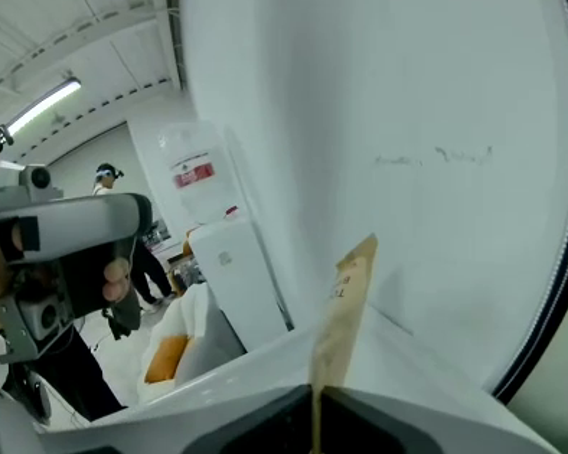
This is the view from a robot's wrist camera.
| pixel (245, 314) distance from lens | 102.4 centimetres |
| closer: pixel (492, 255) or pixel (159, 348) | pixel (492, 255) |
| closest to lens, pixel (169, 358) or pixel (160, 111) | pixel (169, 358) |
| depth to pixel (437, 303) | 15.4 centimetres |
